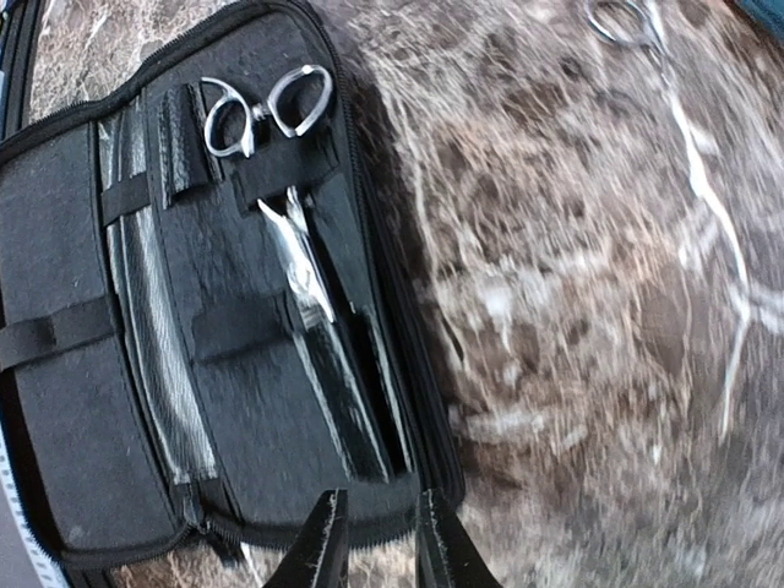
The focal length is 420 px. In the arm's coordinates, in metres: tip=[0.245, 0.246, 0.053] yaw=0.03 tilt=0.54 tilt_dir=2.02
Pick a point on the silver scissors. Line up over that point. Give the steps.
Silver scissors: at (292, 235)
Going straight down, the gripper lands at: (406, 464)
Gap right in the picture: about -0.037 m
Gap up in the picture: about 0.073 m
Picture right, in the arm's axes = (cos(yaw), sin(yaw)) = (cos(0.03), sin(0.03)) = (1.000, 0.030)
Picture up, in the arm's axes = (-sin(yaw), cos(yaw)) = (-0.030, 1.000)
Move = gap right * picture right + gap up * picture up = -0.037 * (1.000, 0.030) + 0.073 * (-0.030, 1.000) = (-0.039, 0.072) m
New position = tip + move = (0.245, 0.246) + (-0.039, 0.072) = (0.206, 0.318) m
Length of the move = sqrt((-0.039)^2 + 0.072^2) = 0.082 m
Lined up already (within 0.02 m)? 0.082 >= 0.02, so no
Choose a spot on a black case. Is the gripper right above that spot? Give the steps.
Black case: at (148, 349)
Going straight down, the gripper lands at: (406, 464)
Gap right in the picture: about -0.107 m
Gap up in the picture: about 0.033 m
Picture right, in the arm's axes = (cos(yaw), sin(yaw)) = (cos(0.03), sin(0.03)) = (1.000, 0.030)
Picture up, in the arm's axes = (-sin(yaw), cos(yaw)) = (-0.030, 1.000)
Move = gap right * picture right + gap up * picture up = -0.107 * (1.000, 0.030) + 0.033 * (-0.030, 1.000) = (-0.108, 0.030) m
New position = tip + move = (0.245, 0.246) + (-0.108, 0.030) = (0.137, 0.276) m
Length of the move = sqrt((-0.108)^2 + 0.030^2) = 0.112 m
Lined up (within 0.02 m)? 0.112 >= 0.02, so no
